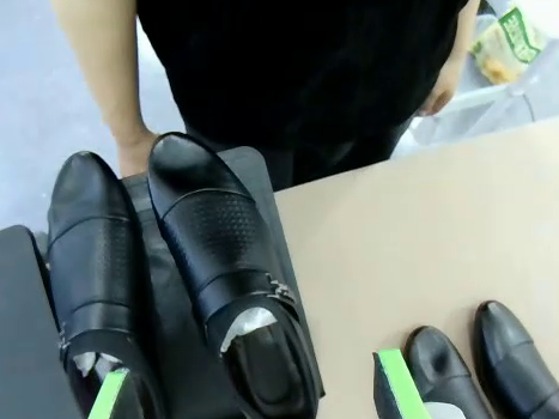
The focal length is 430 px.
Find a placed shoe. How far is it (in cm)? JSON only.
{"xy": [216, 232], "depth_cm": 33.6}
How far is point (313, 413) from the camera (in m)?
0.319
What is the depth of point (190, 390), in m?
0.397
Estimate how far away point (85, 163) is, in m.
0.357
